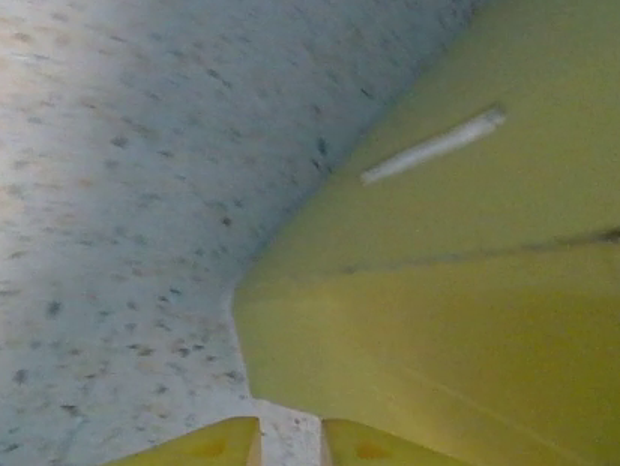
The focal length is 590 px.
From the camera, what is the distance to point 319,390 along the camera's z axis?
0.139 metres

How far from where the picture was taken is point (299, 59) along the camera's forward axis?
0.191 metres

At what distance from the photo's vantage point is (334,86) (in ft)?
0.641

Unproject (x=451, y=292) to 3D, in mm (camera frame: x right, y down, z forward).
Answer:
(22, 9, 94)

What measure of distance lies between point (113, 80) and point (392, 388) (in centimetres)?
11.5

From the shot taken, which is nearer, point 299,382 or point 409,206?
point 409,206

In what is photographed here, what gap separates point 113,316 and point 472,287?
0.344 ft

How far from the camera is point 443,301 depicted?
96 millimetres

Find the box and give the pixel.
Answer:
(508, 178)

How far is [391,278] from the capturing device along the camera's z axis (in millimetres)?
105

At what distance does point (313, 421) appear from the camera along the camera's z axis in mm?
179

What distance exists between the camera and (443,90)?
0.176 m

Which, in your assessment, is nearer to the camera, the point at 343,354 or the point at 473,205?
the point at 473,205

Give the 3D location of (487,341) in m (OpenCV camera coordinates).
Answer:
(0.027, 0.017, 0.091)

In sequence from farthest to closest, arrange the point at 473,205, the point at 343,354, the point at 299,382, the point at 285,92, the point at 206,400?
the point at 285,92 → the point at 206,400 → the point at 299,382 → the point at 343,354 → the point at 473,205

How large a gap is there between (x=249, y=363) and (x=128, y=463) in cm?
9.6

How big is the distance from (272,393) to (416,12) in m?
0.143

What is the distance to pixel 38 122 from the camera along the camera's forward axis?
0.155 m
